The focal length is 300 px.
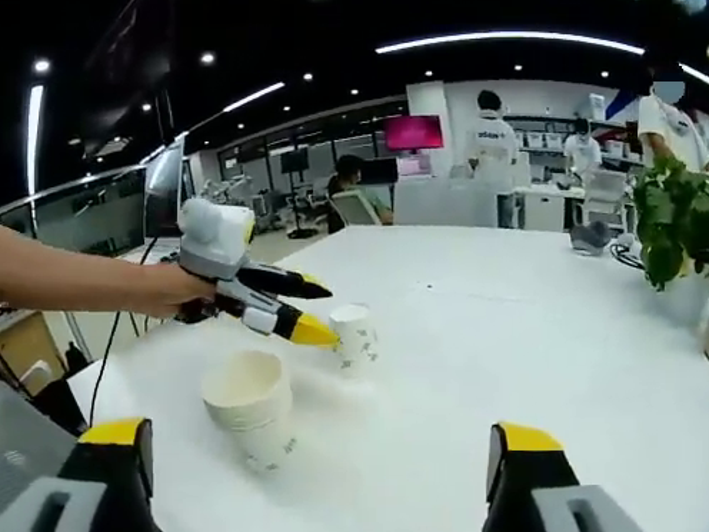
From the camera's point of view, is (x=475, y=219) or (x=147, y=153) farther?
(x=147, y=153)

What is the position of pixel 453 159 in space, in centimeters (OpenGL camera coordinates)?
(179.4, 188.9, -492.6)

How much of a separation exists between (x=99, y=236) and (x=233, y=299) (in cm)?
588.8

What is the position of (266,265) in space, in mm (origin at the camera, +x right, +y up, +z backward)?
(-112, 1, -375)

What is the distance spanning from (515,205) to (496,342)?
8.062ft

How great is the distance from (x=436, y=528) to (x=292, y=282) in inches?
12.57

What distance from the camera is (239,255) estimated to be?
0.287 metres

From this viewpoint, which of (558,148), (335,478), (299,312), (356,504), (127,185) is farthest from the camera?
(127,185)

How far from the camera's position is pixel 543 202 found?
2.299 m

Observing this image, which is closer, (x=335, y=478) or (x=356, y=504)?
(x=356, y=504)

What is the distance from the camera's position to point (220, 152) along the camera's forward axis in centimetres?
525.2

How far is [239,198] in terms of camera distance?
5.196m

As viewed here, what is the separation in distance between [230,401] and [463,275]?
1.921 ft

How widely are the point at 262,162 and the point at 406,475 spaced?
5.911 metres

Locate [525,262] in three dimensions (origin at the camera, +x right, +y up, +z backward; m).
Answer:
(0.448, 0.015, -0.698)

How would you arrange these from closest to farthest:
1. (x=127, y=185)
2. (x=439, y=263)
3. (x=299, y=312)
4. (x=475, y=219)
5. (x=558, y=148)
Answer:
(x=299, y=312)
(x=439, y=263)
(x=475, y=219)
(x=558, y=148)
(x=127, y=185)

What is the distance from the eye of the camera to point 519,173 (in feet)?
8.392

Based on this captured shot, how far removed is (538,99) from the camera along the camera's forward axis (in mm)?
3862

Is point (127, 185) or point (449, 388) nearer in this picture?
point (449, 388)

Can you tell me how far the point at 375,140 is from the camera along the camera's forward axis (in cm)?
534.8

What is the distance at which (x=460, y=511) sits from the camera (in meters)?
0.174

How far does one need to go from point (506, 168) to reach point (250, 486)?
2.526 meters

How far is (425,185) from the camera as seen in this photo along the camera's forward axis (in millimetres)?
1219
